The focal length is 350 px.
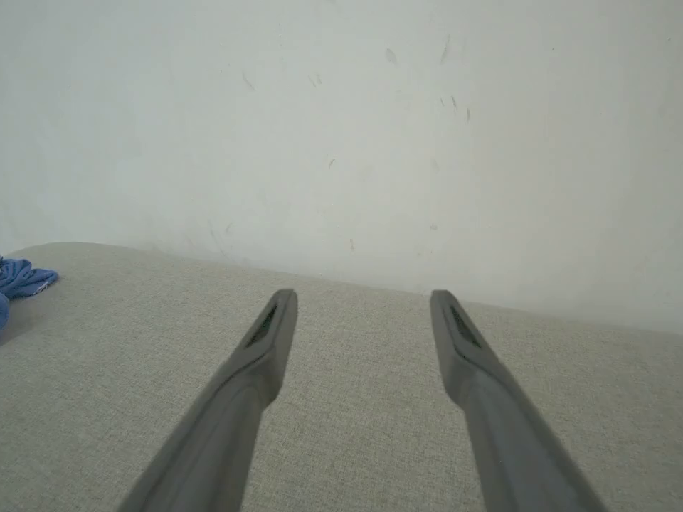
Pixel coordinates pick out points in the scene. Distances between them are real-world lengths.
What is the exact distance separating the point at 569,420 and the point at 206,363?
291 mm

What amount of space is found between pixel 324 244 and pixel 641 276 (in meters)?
0.440

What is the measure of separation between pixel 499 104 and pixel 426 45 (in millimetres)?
105

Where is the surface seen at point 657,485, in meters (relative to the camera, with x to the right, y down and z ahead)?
(0.200, 0.146, 0.201)

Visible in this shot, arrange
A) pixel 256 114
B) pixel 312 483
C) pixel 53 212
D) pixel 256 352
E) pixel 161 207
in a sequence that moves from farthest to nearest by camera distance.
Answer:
pixel 53 212
pixel 161 207
pixel 256 114
pixel 312 483
pixel 256 352

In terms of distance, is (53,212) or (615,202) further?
(53,212)

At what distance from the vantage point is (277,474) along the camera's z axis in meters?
0.218

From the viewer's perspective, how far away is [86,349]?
326 mm

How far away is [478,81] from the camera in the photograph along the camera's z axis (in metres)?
0.382

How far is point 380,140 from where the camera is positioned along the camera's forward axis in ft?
1.494

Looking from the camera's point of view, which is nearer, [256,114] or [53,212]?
[256,114]

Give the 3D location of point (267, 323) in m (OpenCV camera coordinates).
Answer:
(-0.020, 0.019, 0.097)

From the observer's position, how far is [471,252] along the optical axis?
48.4 cm

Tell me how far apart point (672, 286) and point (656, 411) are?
24.6cm

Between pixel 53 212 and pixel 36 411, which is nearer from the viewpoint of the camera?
pixel 36 411

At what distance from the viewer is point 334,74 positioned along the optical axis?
43.7cm

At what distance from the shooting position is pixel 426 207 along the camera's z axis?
47.6cm

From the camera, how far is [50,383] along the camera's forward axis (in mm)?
289

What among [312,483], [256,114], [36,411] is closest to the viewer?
[312,483]

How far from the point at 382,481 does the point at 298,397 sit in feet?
0.288

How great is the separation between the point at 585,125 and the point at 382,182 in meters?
0.247

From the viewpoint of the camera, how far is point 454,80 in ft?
1.283

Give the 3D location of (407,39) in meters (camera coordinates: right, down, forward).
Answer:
(0.074, -0.246, 0.389)
